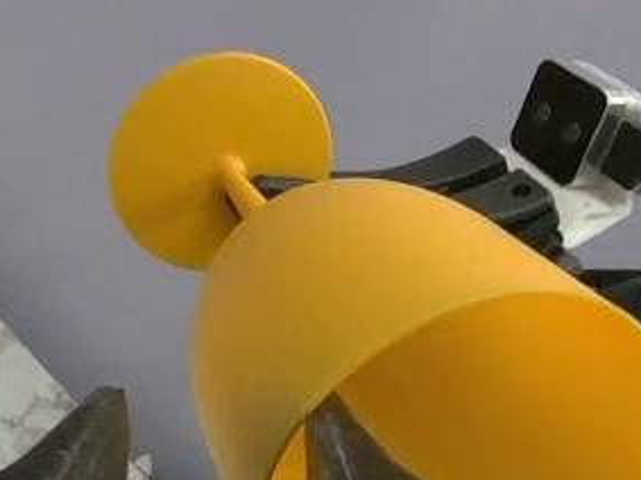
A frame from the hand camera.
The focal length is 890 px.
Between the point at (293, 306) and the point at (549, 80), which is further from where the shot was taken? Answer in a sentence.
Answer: Out of the point at (549, 80) and the point at (293, 306), the one further from the camera is the point at (549, 80).
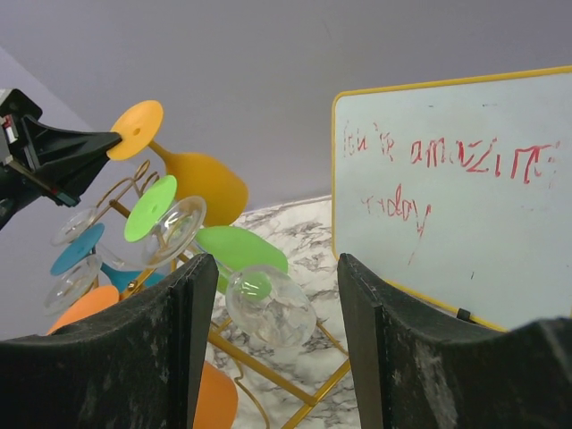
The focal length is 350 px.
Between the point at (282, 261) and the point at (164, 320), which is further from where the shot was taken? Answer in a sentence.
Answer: Out of the point at (164, 320) and the point at (282, 261), the one further from the camera is the point at (282, 261).
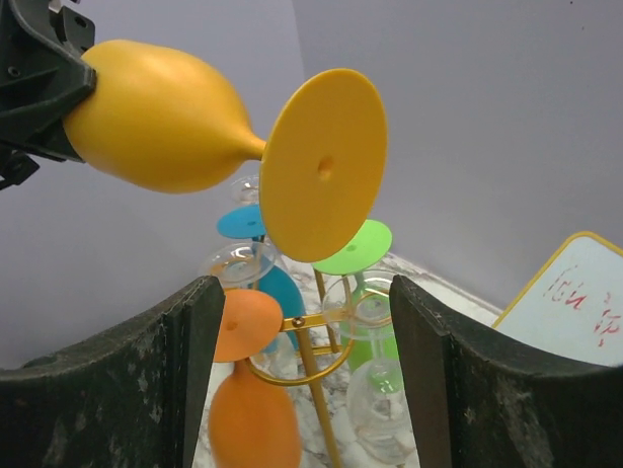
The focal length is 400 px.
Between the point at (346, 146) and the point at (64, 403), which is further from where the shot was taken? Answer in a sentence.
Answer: Out of the point at (64, 403) and the point at (346, 146), the one further from the camera is the point at (346, 146).
